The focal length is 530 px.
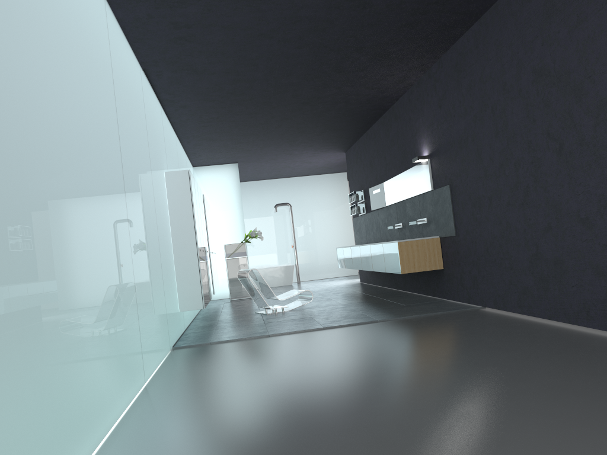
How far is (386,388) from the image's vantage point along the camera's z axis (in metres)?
3.99

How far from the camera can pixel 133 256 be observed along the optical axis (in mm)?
5157

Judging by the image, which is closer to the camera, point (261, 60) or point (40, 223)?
point (40, 223)

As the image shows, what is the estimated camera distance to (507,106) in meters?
6.28

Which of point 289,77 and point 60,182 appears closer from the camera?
point 60,182

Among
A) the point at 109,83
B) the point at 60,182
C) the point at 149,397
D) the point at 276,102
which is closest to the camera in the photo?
the point at 60,182

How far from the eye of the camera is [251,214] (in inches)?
736

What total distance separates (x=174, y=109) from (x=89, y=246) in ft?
19.6

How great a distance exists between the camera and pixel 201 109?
9.34 m

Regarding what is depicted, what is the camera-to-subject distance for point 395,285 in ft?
38.5

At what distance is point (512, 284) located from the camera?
21.7 ft

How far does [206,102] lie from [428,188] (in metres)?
4.06

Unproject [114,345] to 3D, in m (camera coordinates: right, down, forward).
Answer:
(-1.45, 0.82, 4.04)

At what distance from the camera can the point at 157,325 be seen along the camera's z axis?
6.12 meters

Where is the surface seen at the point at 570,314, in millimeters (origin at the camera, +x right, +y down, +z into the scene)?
(2799, 796, 5509)

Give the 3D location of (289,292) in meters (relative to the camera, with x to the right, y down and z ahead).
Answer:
(-0.27, 1.05, 10.36)

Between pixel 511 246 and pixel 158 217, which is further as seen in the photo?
pixel 158 217

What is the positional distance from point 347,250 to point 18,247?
10.6 m

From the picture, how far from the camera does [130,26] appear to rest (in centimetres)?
584

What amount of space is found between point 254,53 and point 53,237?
4816mm

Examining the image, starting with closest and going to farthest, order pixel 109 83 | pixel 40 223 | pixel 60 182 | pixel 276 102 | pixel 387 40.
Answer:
1. pixel 40 223
2. pixel 60 182
3. pixel 109 83
4. pixel 387 40
5. pixel 276 102

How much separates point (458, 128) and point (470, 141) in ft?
1.39

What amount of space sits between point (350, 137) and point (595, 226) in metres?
8.66
